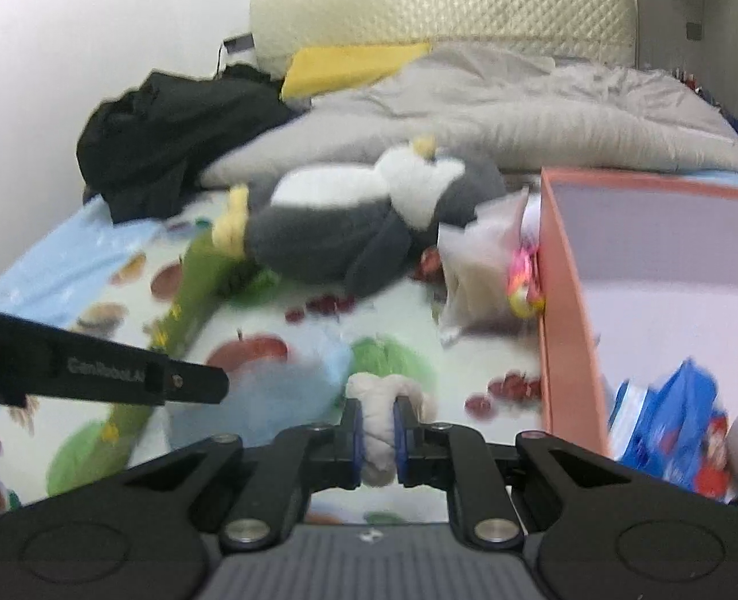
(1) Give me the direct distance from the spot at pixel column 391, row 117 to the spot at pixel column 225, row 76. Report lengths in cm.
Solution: roughly 139.5 cm
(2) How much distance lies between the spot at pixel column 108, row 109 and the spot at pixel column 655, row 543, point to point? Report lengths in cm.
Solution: roughly 99.6 cm
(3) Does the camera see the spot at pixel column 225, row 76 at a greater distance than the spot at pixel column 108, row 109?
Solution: yes
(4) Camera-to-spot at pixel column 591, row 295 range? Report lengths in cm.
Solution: roughly 38.4 cm
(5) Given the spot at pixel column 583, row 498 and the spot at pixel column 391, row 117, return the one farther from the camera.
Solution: the spot at pixel column 391, row 117
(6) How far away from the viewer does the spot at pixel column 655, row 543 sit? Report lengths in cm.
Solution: roughly 4.4 cm
